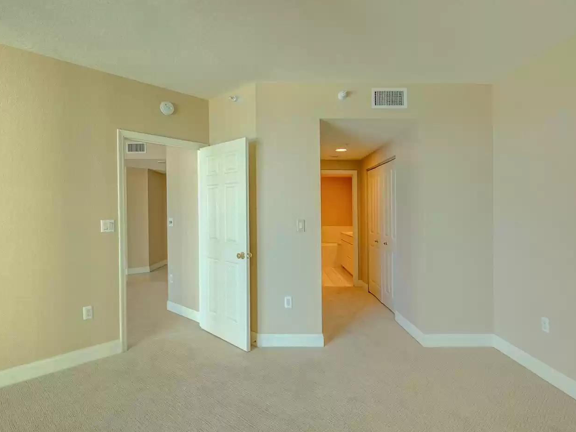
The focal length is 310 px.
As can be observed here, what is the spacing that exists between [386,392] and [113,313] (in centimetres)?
251

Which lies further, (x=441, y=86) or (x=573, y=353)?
(x=441, y=86)

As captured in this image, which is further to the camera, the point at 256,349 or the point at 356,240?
the point at 356,240

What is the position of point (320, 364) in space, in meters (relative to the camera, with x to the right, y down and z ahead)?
(0.29, 1.31, 2.67)

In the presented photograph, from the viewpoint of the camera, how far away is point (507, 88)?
2837 millimetres

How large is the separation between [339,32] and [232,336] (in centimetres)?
283

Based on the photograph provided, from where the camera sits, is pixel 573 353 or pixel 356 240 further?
pixel 356 240

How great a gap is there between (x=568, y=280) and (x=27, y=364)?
423 centimetres

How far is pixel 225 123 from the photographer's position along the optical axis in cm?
342

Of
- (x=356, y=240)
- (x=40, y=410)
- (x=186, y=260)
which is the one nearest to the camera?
(x=40, y=410)

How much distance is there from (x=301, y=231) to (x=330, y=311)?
163 cm

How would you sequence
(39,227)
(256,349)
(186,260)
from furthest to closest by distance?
(186,260) > (256,349) > (39,227)

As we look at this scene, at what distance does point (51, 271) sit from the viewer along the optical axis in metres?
2.58

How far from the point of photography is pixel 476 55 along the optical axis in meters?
2.48

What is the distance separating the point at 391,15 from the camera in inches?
77.8

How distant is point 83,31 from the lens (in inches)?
86.7

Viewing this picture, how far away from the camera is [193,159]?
3804mm

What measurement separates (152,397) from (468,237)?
307 centimetres

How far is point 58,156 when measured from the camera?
263cm

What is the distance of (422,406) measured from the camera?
206cm

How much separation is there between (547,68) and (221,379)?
3585 millimetres

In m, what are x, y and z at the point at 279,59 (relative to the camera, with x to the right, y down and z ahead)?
(-0.07, -1.30, 2.58)

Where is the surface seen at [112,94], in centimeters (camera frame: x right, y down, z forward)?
(-164, -114, 292)
